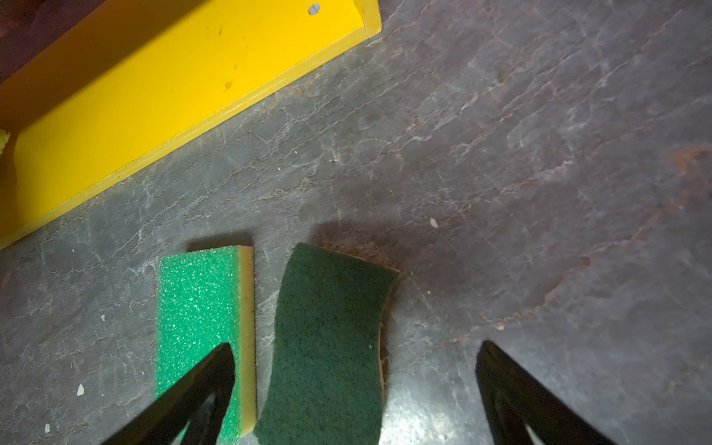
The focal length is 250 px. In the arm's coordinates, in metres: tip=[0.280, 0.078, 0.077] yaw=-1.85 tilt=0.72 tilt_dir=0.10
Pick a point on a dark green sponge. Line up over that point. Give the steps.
Dark green sponge: pixel (327, 347)
Where the gripper would land: (374, 331)
Offset right in the image ≈ -0.026 m
Offset up in the image ≈ -0.010 m
Image right, in the arm's axes = (cos(yaw), sin(yaw)) = (cos(-1.85), sin(-1.85)) = (-0.276, -0.961)
Image up, in the arm's axes = (-sin(yaw), cos(yaw)) = (0.961, -0.276)
Move = offset right × image right + offset up × image up = -0.026 × (-0.276, -0.961) + (-0.010) × (0.961, -0.276) = (-0.002, 0.028) m
Goal = tip + move = (0.280, 0.078) + (-0.002, 0.028) = (0.278, 0.106) m
Length of the move = √((-0.002)² + 0.028²) = 0.028 m
Lined up before the move (within 0.02 m)? 0.028 ≥ 0.02, so no
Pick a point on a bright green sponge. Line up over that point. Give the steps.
Bright green sponge: pixel (200, 308)
Where the gripper would land: (374, 331)
Offset right in the image ≈ -0.122 m
Offset up in the image ≈ 0.007 m
Image right, in the arm's axes = (cos(yaw), sin(yaw)) = (cos(-1.85), sin(-1.85)) = (-0.276, -0.961)
Image up, in the arm's axes = (-sin(yaw), cos(yaw)) = (0.961, -0.276)
Move = offset right × image right + offset up × image up = -0.122 × (-0.276, -0.961) + 0.007 × (0.961, -0.276) = (0.040, 0.115) m
Goal = tip + move = (0.280, 0.078) + (0.040, 0.115) = (0.320, 0.193) m
Length of the move = √(0.040² + 0.115²) = 0.122 m
Lined up before the move (within 0.02 m)? 0.122 ≥ 0.02, so no
